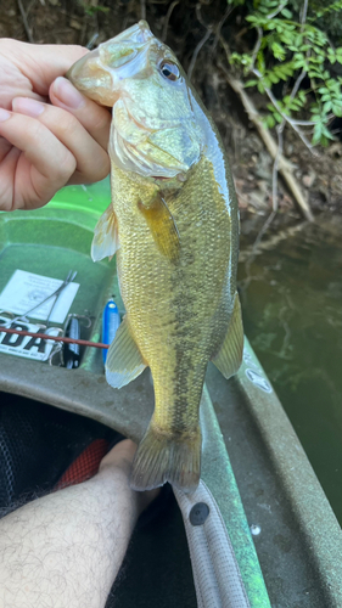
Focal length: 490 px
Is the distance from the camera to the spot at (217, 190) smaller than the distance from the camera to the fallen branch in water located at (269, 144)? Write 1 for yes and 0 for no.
1
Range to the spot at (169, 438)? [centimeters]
Close to 33.6cm.
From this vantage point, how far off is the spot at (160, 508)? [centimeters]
I'd say 47.5cm.
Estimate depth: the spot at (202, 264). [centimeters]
Its depth is about 29.2cm.
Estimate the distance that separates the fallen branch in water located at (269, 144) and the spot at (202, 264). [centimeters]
113.6cm or so.
